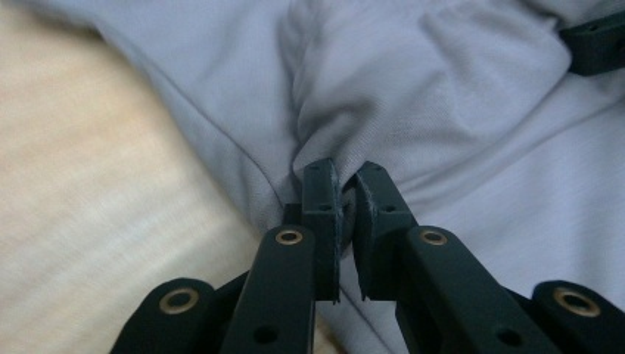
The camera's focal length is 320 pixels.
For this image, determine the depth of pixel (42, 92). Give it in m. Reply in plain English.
The depth is 0.129 meters.
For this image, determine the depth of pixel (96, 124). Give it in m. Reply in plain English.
The depth is 0.126 meters.
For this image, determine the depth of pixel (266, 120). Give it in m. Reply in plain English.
The depth is 0.109 meters.
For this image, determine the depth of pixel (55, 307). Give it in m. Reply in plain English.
The depth is 0.101 meters.
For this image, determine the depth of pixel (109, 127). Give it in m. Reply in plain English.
The depth is 0.126 meters.
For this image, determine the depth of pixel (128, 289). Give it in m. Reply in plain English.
The depth is 0.105 meters.
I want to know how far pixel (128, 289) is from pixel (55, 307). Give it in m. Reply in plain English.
I'd say 0.022 meters.
